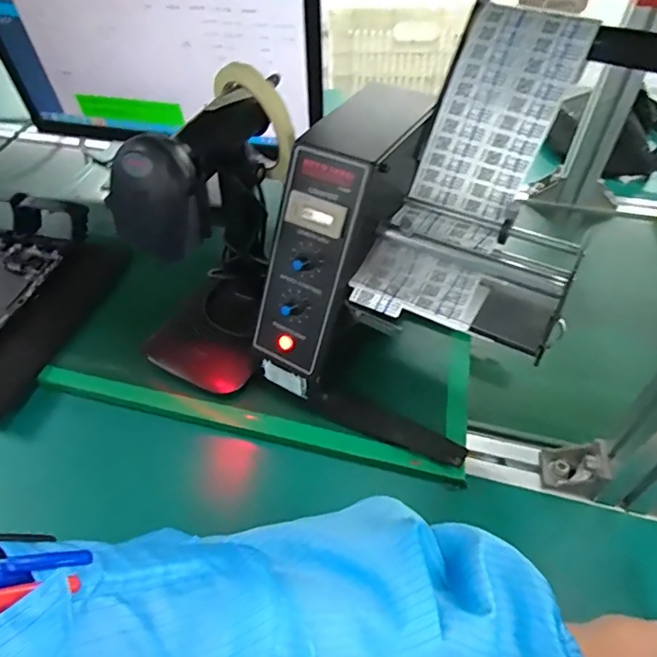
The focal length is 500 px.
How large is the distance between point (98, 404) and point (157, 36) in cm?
43.1

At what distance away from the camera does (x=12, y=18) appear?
558mm

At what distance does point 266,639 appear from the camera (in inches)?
9.81

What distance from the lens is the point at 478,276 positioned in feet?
1.250

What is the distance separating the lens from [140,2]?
51.3 cm

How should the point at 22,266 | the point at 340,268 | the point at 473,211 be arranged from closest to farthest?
the point at 340,268 → the point at 473,211 → the point at 22,266

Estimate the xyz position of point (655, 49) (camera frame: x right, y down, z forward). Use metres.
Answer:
(0.227, -0.195, 0.354)

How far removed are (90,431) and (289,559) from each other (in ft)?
0.886

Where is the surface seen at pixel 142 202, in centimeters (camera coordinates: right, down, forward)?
(-13.0, -8.8, 33.6)

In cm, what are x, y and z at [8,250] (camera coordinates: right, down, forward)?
(-38.4, -9.4, 57.1)

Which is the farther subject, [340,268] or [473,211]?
[473,211]

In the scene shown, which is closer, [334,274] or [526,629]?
[526,629]

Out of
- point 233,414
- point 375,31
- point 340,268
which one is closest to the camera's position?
point 340,268

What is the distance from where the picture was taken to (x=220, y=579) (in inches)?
10.36

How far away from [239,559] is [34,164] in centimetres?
79.9

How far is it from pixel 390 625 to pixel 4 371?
0.425 meters

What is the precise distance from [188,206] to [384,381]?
0.796ft

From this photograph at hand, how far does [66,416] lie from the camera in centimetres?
47.4

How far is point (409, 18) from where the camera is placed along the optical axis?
4.272 feet

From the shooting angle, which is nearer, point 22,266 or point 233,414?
point 233,414

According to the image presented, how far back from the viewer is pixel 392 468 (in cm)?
45.0

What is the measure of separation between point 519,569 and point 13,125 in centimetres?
95.7

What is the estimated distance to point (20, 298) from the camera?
52.0 cm
